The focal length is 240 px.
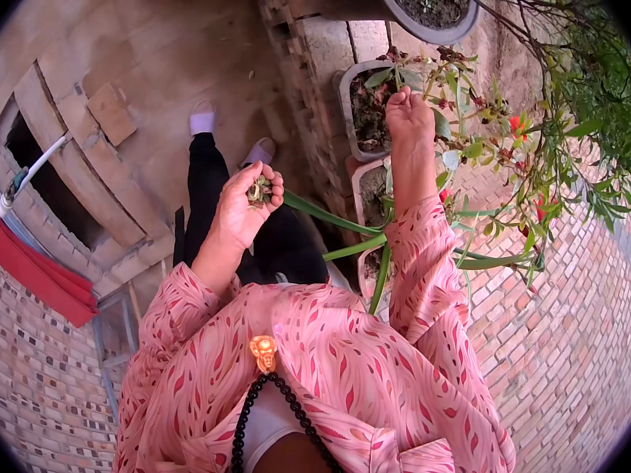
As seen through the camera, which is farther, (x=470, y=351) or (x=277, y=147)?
(x=277, y=147)

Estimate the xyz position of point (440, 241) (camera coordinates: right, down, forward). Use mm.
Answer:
(156, 6, 273)

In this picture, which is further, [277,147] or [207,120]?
[277,147]

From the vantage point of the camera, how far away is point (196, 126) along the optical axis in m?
0.715

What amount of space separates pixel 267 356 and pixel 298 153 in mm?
986

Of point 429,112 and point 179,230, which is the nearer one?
point 429,112

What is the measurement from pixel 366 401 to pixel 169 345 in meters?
0.233

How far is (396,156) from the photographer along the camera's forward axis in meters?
0.288

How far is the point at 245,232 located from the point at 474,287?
3.684ft

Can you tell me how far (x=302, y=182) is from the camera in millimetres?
1151

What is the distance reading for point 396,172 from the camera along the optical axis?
29.2 cm

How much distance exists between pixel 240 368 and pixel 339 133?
600 mm

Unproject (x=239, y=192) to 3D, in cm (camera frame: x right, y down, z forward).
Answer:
(-9.0, -5.2, 27.5)

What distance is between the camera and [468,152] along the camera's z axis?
0.997ft

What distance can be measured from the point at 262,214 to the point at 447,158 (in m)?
0.271

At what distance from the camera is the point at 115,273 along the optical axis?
37.73 inches

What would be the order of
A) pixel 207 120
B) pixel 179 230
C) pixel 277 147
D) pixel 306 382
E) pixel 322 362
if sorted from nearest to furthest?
1. pixel 306 382
2. pixel 322 362
3. pixel 179 230
4. pixel 207 120
5. pixel 277 147

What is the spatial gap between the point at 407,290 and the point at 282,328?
0.161 metres

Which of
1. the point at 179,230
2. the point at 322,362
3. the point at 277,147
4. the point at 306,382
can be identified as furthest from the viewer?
the point at 277,147

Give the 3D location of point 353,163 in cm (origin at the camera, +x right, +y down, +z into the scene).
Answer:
(10.9, -20.8, 66.6)

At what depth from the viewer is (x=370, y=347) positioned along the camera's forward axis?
20.4cm

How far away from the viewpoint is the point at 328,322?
233 millimetres

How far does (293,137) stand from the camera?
975 mm
